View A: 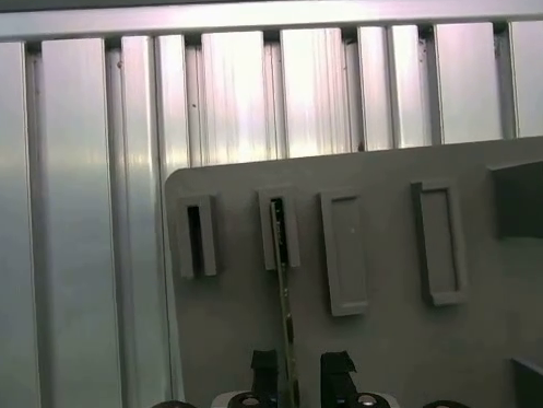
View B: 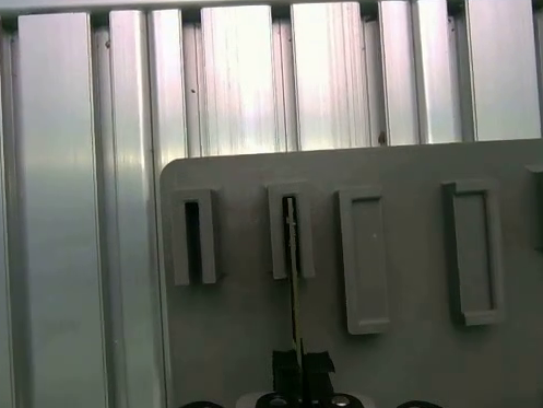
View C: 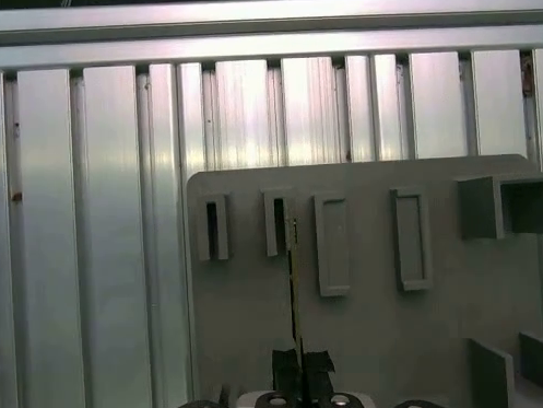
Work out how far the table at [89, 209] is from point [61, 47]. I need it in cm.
About 10.0 centimeters
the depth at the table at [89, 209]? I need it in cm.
About 26.0 centimeters
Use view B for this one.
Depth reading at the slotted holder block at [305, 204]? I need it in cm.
About 16.5 centimeters
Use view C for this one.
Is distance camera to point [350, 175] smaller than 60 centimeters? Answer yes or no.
Yes
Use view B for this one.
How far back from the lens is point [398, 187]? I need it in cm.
About 18.2 centimeters
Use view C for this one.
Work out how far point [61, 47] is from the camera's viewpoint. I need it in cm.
About 26.1 centimeters
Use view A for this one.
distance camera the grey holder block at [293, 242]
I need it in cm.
About 18.9 centimeters
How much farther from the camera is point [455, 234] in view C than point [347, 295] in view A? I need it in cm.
5.8 centimeters
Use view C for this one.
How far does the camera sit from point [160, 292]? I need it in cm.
About 25.9 centimeters
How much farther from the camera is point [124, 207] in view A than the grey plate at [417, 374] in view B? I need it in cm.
3.4 centimeters
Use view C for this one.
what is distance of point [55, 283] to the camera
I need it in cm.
About 25.7 centimeters
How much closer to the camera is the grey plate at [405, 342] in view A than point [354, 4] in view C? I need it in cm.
5.8 centimeters
